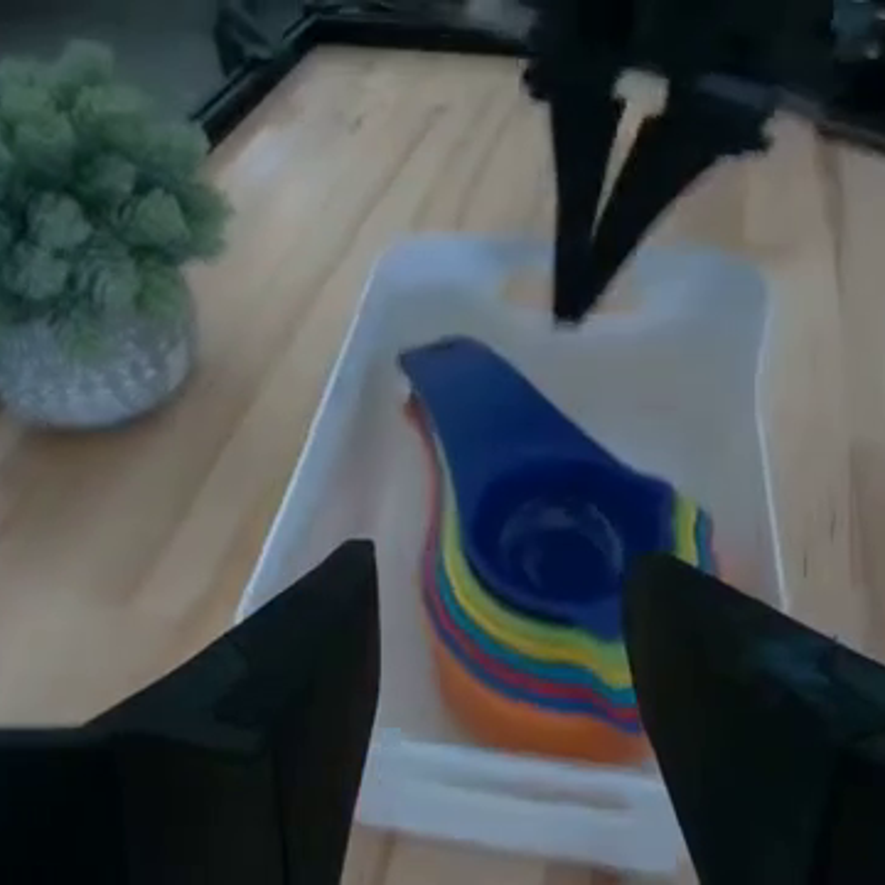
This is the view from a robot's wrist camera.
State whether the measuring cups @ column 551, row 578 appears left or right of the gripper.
Right
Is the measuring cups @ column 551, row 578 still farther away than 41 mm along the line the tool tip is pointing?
Yep
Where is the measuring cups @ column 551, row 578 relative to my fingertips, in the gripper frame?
Right: 15 mm, down: 40 mm, forward: 75 mm
